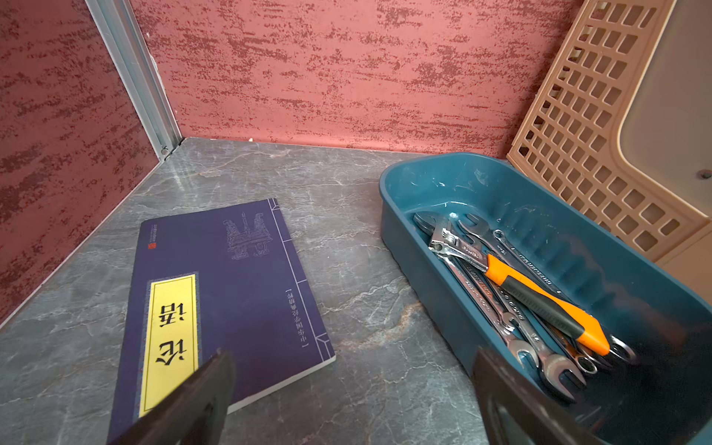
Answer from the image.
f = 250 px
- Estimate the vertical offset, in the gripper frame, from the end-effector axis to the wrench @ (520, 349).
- It's 9 cm down in the gripper's frame.
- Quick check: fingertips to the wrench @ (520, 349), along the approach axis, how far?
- Approximately 7 cm.
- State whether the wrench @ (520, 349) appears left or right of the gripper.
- Right, as far as I can tell.
